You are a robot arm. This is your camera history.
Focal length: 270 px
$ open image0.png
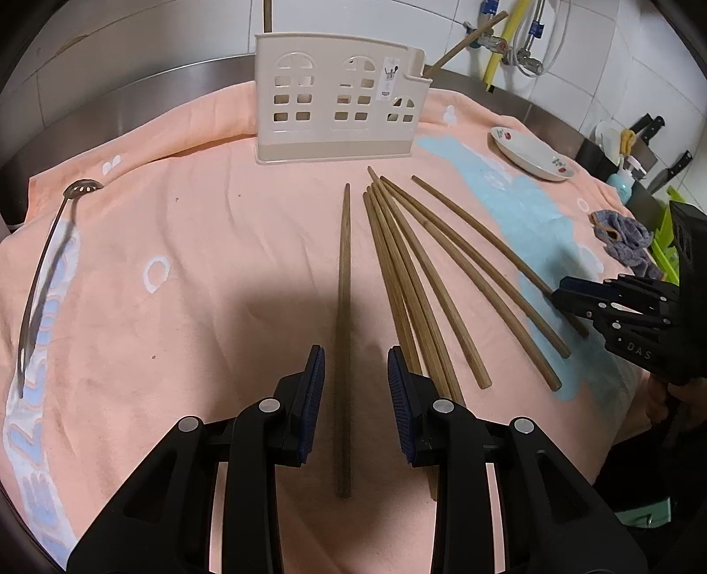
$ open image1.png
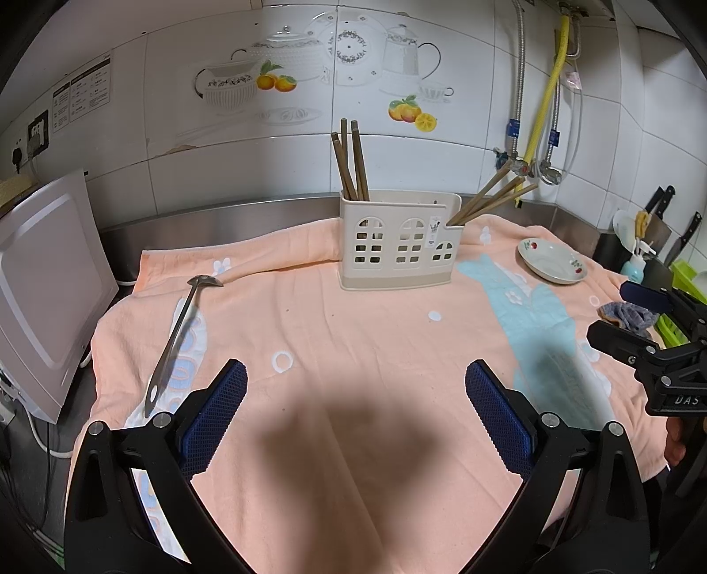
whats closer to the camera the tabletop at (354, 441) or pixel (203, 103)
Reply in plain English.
Between the tabletop at (354, 441) and pixel (203, 103), the one more in the foreground is the tabletop at (354, 441).
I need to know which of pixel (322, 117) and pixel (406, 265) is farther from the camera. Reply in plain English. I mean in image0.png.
Of the two, pixel (322, 117) and pixel (406, 265), the farther is pixel (322, 117).
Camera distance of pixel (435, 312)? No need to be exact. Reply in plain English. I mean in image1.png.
Pixel (435, 312) appears at a camera distance of 39 cm.
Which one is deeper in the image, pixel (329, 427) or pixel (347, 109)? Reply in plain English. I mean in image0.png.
Of pixel (347, 109) and pixel (329, 427), the one farther from the camera is pixel (347, 109).
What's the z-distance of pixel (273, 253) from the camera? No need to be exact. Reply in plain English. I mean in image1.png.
Seen from the camera, pixel (273, 253) lies at a depth of 44 cm.
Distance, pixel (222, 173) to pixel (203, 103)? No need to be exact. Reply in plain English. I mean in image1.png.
Straight-line distance, pixel (222, 173) to pixel (203, 103): 13 cm.
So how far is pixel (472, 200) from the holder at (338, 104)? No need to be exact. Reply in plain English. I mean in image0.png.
The distance from pixel (472, 200) to the holder at (338, 104) is 18 cm.
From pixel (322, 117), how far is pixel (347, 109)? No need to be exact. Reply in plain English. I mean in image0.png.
Pixel (322, 117) and pixel (347, 109) are 3 cm apart.
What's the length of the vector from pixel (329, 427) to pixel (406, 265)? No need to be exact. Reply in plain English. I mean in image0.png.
Pixel (406, 265) lies at a distance from pixel (329, 427) of about 12 cm.
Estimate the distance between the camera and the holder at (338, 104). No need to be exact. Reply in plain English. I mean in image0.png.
Relative to the camera, the holder at (338, 104) sits at a depth of 23 cm.
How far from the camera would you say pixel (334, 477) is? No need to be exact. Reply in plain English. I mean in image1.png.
The camera depth at pixel (334, 477) is 19 cm.
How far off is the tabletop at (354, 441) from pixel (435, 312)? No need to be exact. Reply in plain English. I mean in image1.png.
The estimated distance from the tabletop at (354, 441) to pixel (435, 312) is 23 cm.
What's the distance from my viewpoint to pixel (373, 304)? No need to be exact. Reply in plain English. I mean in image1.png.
The z-distance from the camera to pixel (373, 304) is 40 cm.
